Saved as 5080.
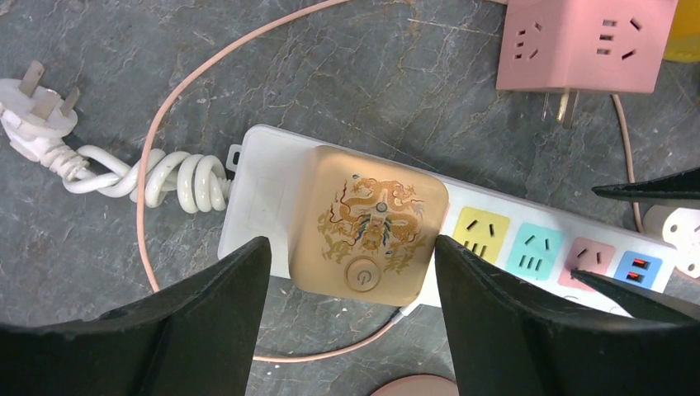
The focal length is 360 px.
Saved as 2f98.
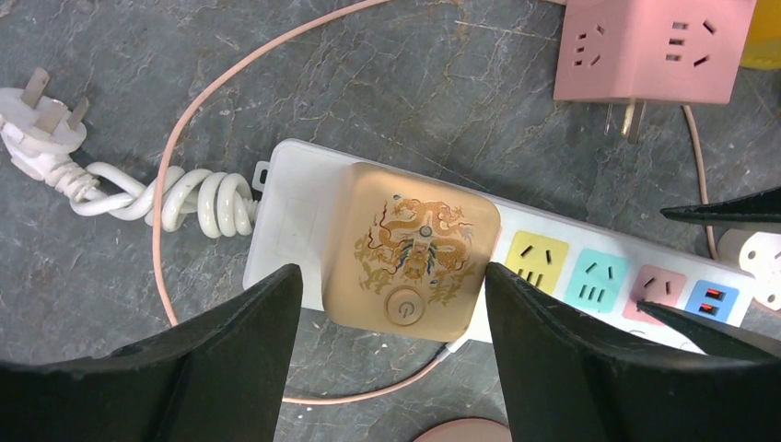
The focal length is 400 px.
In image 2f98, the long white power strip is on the right.
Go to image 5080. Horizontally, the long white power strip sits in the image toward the right.
